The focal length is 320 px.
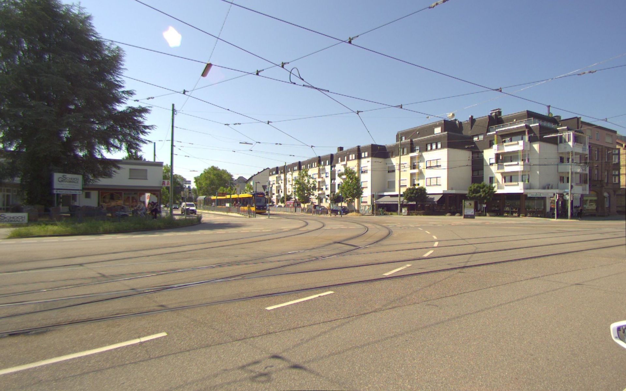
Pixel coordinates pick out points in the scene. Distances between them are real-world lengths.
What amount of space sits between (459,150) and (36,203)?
52.9 m

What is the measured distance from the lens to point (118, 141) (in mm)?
30801

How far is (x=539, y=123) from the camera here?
4488cm

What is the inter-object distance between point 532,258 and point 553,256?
76 centimetres

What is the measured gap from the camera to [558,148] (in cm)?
4634

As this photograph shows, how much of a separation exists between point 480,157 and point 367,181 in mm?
19258

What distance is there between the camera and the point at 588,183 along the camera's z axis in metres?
51.0

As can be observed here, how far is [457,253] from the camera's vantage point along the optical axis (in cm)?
1001

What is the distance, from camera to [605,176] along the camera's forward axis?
56076 mm

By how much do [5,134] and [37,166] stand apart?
3.05 meters

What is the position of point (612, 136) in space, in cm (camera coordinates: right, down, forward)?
(5673, -1123, 6132)

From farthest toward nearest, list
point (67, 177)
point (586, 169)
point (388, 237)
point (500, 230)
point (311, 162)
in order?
point (311, 162) → point (586, 169) → point (67, 177) → point (500, 230) → point (388, 237)

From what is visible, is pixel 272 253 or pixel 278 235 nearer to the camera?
pixel 272 253

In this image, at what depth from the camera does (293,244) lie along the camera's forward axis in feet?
39.5

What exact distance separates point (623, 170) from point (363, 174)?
1939 inches

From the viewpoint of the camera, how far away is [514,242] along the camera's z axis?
13.1 meters

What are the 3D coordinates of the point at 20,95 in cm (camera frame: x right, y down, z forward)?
(-2168, -720, 2360)

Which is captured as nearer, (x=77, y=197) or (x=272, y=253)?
(x=272, y=253)

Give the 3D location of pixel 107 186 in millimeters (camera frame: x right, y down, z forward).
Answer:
(-28109, -1415, 43292)

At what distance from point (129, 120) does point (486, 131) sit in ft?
160

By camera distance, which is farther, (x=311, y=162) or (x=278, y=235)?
(x=311, y=162)

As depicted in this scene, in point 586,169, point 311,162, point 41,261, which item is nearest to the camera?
point 41,261

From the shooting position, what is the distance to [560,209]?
157 ft
